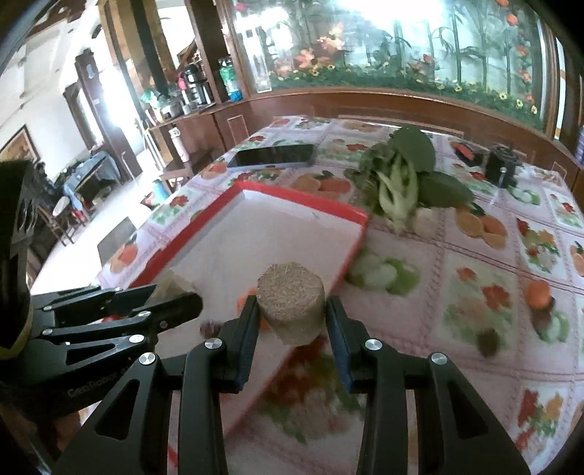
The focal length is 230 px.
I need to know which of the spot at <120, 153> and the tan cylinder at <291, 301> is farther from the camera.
The spot at <120, 153>
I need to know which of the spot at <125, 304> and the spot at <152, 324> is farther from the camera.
The spot at <125, 304>
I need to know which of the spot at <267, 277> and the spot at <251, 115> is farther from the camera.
The spot at <251, 115>
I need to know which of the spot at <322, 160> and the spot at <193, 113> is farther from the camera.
The spot at <193, 113>
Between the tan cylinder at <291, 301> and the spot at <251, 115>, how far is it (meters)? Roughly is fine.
1.44 m
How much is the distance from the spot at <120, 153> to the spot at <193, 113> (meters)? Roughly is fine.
2.42 m
